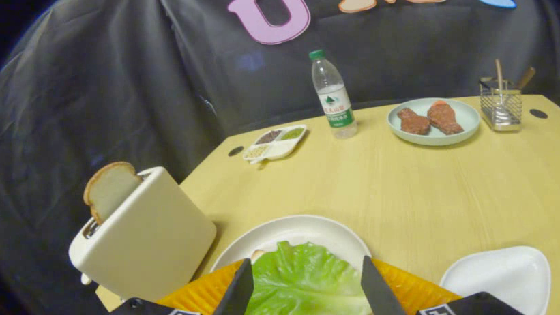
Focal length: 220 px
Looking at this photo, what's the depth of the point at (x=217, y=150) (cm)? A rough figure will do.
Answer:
83 centimeters
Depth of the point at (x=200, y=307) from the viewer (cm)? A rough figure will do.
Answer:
8 centimeters
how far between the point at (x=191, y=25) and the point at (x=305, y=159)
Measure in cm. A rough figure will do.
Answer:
96 centimeters
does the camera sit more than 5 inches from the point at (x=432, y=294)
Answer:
no
